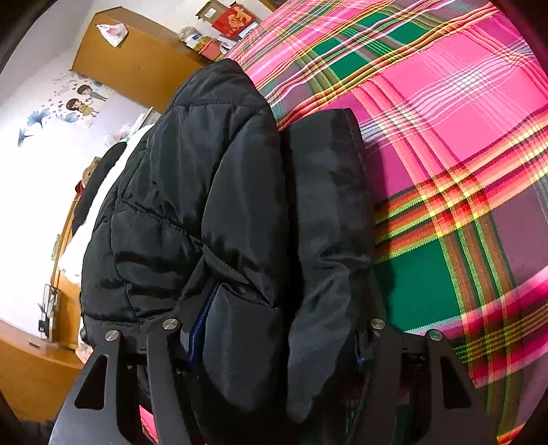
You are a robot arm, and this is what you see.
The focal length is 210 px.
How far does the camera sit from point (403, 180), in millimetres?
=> 91 millimetres
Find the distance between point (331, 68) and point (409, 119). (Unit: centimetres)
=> 11.6 centimetres
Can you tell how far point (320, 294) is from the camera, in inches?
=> 3.3 inches
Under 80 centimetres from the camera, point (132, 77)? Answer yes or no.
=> no
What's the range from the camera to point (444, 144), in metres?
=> 0.075 metres
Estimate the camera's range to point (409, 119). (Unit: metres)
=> 0.094 metres
